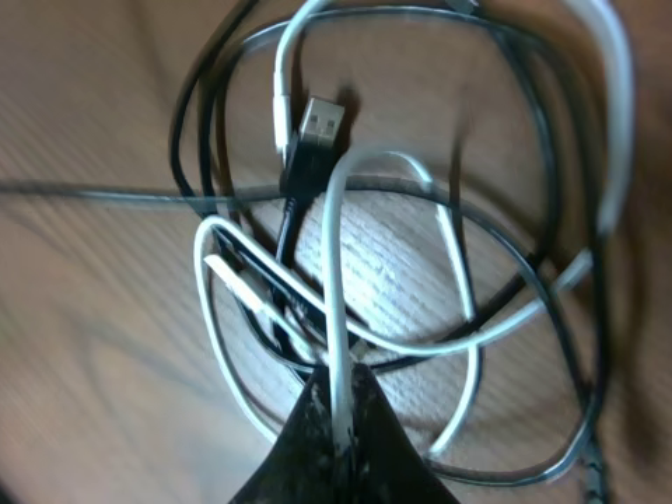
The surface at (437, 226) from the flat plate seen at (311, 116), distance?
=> I don't see any flat plate in this image.
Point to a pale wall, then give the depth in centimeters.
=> No pale wall in view, so I can't say.
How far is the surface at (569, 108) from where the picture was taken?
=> 13.2 cm.
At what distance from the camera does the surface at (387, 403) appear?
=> 7.7 cm.
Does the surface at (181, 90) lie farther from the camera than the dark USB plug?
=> Yes.
